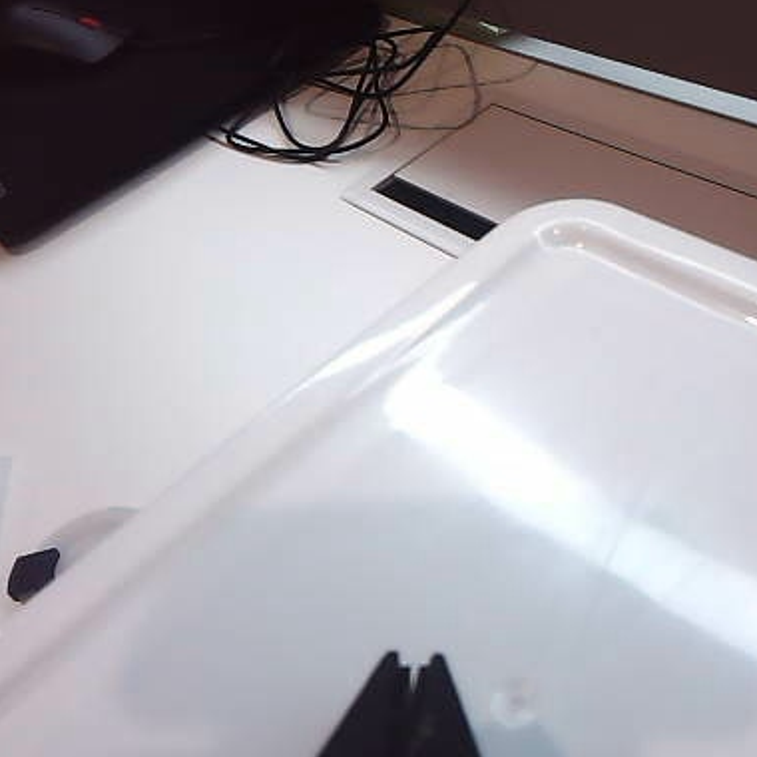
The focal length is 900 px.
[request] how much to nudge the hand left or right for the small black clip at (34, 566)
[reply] It's 15.7 cm to the left.
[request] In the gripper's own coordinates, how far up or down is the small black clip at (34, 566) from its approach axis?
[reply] Go 15.1 cm down.
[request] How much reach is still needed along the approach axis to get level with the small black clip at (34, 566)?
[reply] The small black clip at (34, 566): 16.3 cm.
